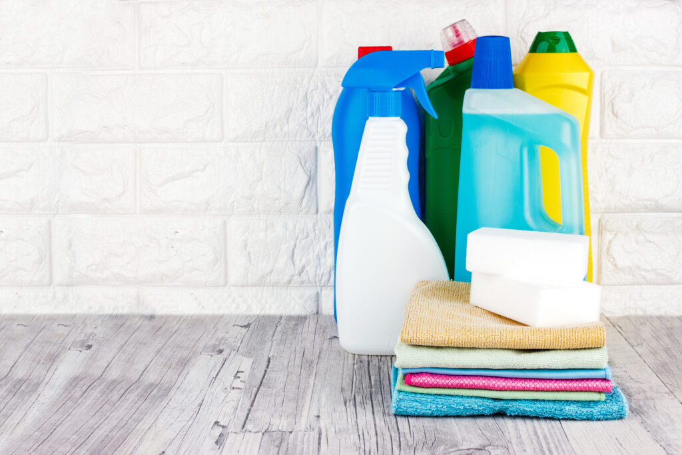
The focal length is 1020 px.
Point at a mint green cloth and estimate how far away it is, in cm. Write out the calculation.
Location: (498, 359)
Opposite edges: (395, 354), (606, 361)
Apparent size = sqrt((606 - 395)^2 + (361 - 354)^2) = 211 px
Physical size: about 16.8 cm
Distance = focal length * physical size / apparent size = 1020 * 16.8 / 211 = 81.2 cm
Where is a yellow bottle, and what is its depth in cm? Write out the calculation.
Location: (567, 94)
Opposite edges: (550, 31), (587, 279)
Apparent size = sqrt((587 - 550)^2 + (279 - 31)^2) = 251 px
Physical size: about 24.5 cm
Distance = focal length * physical size / apparent size = 1020 * 24.5 / 251 = 99.6 cm
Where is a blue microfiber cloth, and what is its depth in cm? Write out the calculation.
Location: (505, 406)
Opposite edges: (393, 402), (626, 410)
Apparent size = sqrt((626 - 393)^2 + (410 - 402)^2) = 233 px
Physical size: about 18.8 cm
Distance = focal length * physical size / apparent size = 1020 * 18.8 / 233 = 82.3 cm
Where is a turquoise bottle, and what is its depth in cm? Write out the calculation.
Location: (511, 154)
Opposite edges: (501, 36), (517, 228)
Apparent size = sqrt((517 - 501)^2 + (228 - 36)^2) = 193 px
Physical size: about 18.3 cm
Distance = focal length * physical size / apparent size = 1020 * 18.3 / 193 = 96.7 cm
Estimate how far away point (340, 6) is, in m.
1.07
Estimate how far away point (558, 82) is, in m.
1.00
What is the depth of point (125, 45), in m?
1.08
